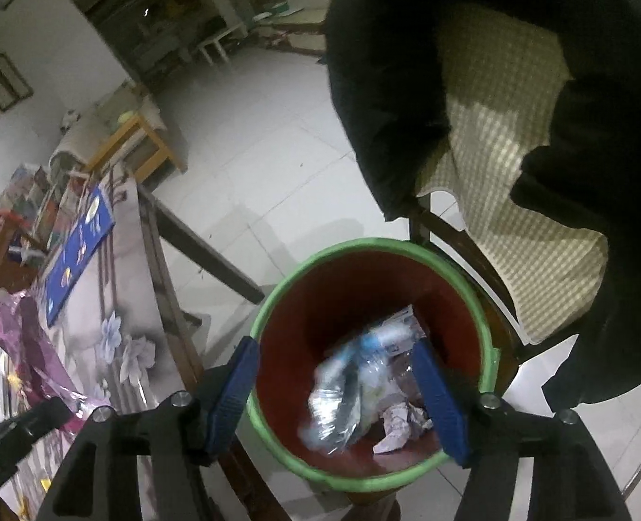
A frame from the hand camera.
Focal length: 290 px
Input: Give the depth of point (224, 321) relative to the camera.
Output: About 1.148 m.
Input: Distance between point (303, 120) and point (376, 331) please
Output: Approximately 1.627 m.
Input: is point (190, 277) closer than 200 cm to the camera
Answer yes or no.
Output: Yes.
